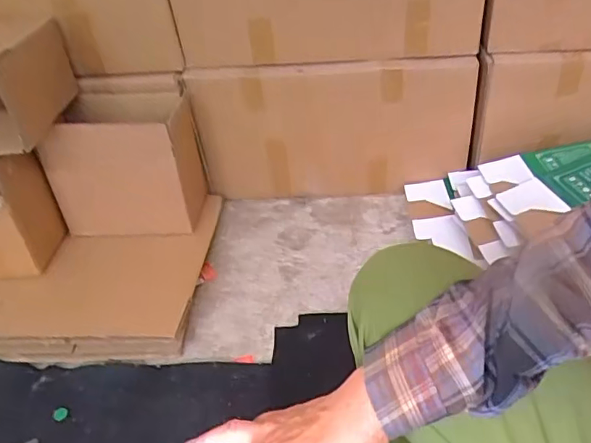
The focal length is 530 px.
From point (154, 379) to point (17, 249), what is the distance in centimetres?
35.1

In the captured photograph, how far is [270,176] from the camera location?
1.249 m

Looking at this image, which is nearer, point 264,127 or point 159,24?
point 159,24

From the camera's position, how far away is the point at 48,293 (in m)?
1.009

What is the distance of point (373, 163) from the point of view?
48.00 inches

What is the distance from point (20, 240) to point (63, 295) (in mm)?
123

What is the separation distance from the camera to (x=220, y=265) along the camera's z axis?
109.4 cm

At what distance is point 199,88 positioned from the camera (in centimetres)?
106.3

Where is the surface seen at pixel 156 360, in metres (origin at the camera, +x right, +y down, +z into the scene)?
(-0.239, 0.241, 0.940)

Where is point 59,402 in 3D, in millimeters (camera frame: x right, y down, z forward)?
(-384, 297, 904)

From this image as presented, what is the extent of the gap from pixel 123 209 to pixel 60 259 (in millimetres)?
150

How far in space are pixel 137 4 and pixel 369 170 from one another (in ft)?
1.940

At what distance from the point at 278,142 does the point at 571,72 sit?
2.056 feet

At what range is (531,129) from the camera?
3.493 ft

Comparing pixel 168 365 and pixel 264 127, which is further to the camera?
pixel 264 127

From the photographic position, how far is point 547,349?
0.332m

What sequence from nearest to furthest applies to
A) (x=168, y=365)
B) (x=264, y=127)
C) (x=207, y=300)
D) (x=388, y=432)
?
(x=388, y=432), (x=168, y=365), (x=207, y=300), (x=264, y=127)

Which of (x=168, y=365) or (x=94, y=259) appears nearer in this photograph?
(x=168, y=365)

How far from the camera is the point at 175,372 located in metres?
0.917

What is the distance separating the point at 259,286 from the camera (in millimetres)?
1048

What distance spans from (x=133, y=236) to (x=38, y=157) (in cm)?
22.8

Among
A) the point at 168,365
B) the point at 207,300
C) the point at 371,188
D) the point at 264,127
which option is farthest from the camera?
the point at 371,188

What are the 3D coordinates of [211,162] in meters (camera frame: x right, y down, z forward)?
(-0.187, -0.132, 1.208)
